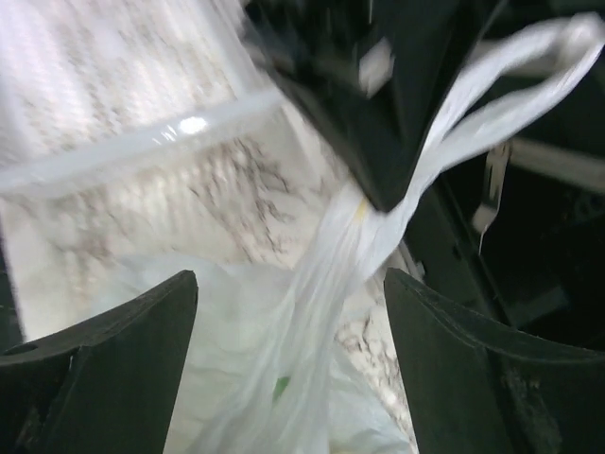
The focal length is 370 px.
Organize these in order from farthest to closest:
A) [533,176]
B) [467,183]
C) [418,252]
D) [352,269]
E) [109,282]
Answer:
1. [418,252]
2. [109,282]
3. [467,183]
4. [533,176]
5. [352,269]

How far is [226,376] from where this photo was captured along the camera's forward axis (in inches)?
10.90

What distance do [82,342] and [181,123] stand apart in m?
0.166

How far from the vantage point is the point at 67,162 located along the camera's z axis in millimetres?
198

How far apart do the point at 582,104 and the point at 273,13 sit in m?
0.151

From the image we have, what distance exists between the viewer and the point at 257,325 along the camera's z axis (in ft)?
0.960

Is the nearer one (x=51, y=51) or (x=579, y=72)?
(x=579, y=72)

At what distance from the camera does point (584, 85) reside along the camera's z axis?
0.554 feet

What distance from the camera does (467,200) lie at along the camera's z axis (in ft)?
0.802

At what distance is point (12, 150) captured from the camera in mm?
289

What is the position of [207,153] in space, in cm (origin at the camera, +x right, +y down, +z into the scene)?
(-8.6, -6.7, 32.9)

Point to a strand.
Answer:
(454, 104)

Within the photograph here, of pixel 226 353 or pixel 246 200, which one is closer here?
pixel 226 353

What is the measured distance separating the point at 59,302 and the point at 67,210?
7.2 cm

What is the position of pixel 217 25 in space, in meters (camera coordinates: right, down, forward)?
(-0.087, -0.204, 0.368)

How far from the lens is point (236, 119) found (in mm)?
229

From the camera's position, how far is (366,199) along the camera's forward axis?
0.165 m

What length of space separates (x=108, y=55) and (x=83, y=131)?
0.267 feet
